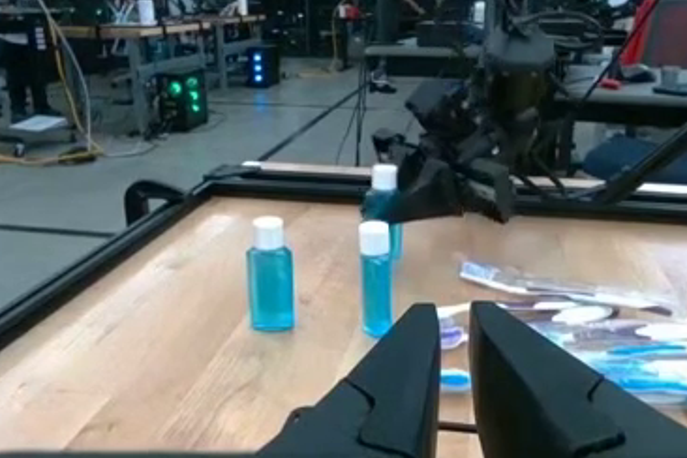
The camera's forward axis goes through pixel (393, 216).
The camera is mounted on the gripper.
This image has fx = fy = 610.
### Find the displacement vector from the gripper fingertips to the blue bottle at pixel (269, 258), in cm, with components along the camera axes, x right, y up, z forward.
[-10.4, -1.3, 35.4]

